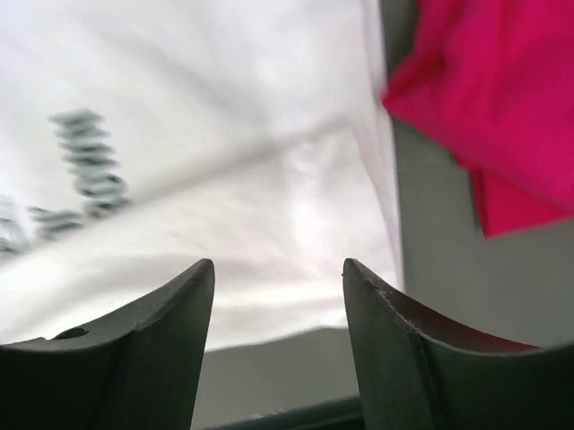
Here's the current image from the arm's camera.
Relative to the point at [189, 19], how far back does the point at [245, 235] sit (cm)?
about 3.8 cm
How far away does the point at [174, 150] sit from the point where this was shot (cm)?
about 23.1 cm
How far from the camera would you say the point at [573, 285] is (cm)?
about 26.0 cm
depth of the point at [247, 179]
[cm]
about 23.5 cm
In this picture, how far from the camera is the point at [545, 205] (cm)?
about 22.5 cm
